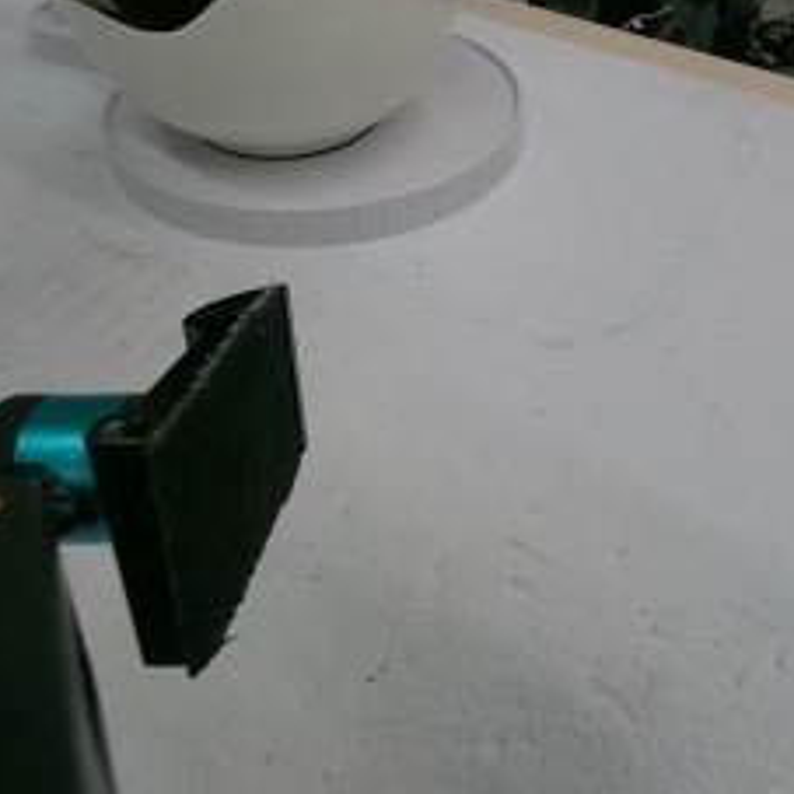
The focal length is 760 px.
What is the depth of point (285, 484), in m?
0.103
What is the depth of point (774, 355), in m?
0.236
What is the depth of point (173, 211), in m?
0.268
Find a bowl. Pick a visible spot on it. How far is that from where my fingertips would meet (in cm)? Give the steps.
Where the fingertips would meet: pixel (562, 418), depth: about 11.2 cm
Bowl: pixel (271, 43), depth: about 22.3 cm
Ahead = object depth - fingertip depth = 22.3 - 11.2 = 11.1 cm
Right of the fingertips: about -7.7 cm
Down from the fingertips: about -10.4 cm
Distance = sqrt(ahead^2 + right^2 + down^2) = sqrt(11.1^2 + (-7.7)^2 + (-10.4)^2) = 17.0 cm
